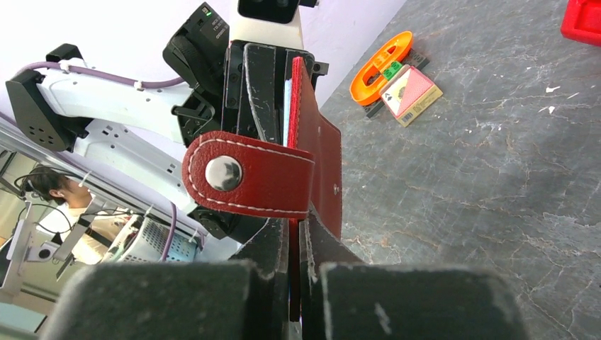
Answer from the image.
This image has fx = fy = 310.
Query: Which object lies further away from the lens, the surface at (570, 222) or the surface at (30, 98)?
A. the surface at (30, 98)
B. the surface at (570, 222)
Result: A
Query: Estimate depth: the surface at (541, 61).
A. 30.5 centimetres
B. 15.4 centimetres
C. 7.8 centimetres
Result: A
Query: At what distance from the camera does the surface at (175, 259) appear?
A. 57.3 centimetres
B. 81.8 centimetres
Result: B
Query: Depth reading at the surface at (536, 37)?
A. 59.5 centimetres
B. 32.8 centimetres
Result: B
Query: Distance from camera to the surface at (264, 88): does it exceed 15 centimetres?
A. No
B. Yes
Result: B
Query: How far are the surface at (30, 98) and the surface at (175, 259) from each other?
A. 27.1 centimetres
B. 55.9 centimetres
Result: B
